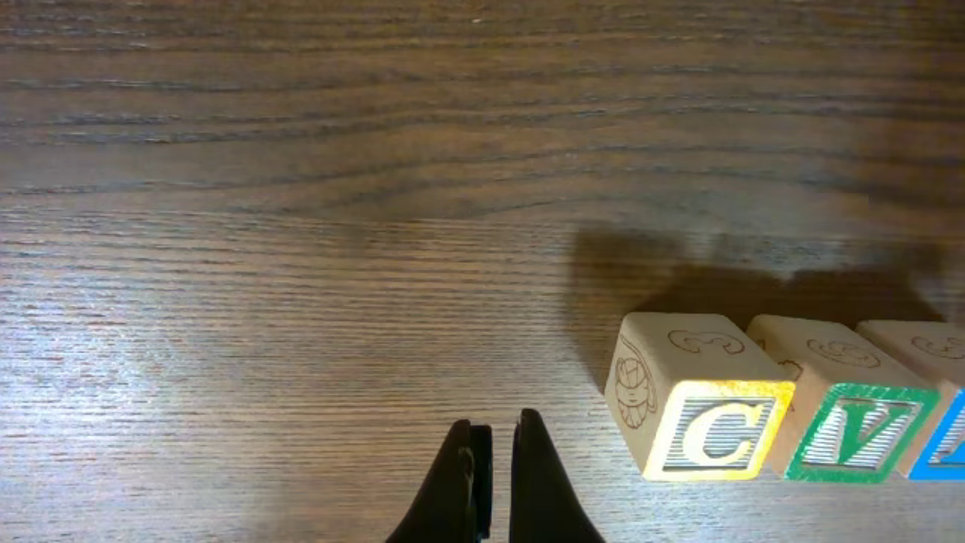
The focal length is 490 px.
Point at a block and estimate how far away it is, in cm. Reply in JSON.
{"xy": [698, 391], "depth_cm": 10.8}
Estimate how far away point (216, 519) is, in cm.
14.9
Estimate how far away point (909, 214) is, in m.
0.129
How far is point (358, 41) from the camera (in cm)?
9.9
